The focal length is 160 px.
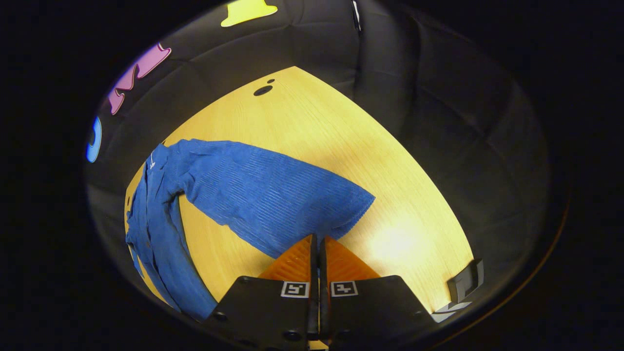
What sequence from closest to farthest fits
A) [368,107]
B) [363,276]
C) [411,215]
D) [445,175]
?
[363,276] → [411,215] → [445,175] → [368,107]

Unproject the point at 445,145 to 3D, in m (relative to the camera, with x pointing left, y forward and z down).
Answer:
(-0.503, 0.424, -0.149)

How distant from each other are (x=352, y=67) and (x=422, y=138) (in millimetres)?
463

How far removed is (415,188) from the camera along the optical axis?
15.9cm

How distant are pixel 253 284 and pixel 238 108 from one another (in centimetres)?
41.4

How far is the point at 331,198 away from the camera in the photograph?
0.162 meters

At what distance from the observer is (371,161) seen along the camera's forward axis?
188 mm

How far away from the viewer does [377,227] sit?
15.0 cm

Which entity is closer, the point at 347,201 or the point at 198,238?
the point at 347,201

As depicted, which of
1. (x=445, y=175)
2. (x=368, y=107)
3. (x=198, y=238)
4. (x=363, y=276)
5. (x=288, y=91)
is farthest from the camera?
(x=368, y=107)

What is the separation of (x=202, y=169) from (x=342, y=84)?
0.684m

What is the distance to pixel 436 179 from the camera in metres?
0.545

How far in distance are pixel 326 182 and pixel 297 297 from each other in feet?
0.439

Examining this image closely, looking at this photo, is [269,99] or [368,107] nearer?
[269,99]

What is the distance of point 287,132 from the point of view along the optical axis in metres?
0.241

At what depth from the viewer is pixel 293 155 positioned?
0.217 metres

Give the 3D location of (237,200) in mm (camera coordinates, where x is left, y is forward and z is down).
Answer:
(99, 185, 30)

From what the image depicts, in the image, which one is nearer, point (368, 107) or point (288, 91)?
point (288, 91)

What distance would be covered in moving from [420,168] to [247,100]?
426mm

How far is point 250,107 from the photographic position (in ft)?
1.039

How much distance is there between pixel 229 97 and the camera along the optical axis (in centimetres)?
39.0

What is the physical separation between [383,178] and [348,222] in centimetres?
7.5

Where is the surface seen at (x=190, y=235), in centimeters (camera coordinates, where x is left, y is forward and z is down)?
(20.8, 18.7, 10.6)
